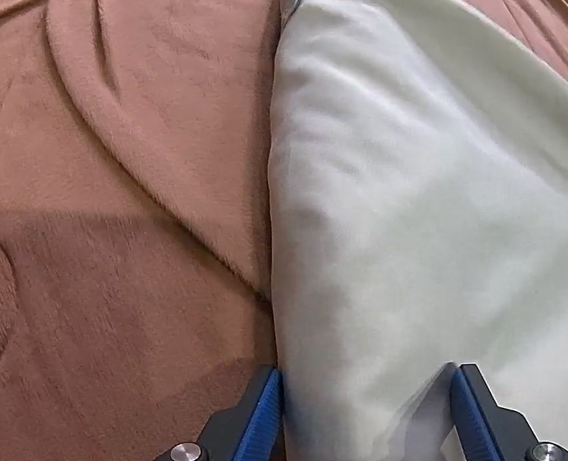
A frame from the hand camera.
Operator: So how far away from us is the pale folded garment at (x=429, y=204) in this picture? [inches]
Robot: 5.3 inches.
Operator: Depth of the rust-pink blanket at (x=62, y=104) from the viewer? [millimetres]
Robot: 140 millimetres.
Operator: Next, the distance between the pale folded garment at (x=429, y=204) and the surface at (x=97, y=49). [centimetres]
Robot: 15.1 centimetres.
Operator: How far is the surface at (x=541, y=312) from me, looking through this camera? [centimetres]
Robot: 14.9 centimetres.
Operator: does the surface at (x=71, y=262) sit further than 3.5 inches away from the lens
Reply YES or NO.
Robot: YES.
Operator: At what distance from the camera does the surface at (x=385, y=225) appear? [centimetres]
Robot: 12.2 centimetres.
